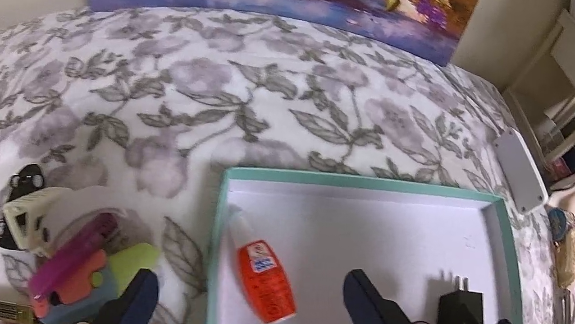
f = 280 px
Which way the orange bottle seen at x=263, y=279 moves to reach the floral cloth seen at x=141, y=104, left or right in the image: left.
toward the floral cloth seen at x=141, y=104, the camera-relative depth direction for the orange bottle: farther
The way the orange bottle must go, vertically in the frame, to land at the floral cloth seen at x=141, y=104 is up.
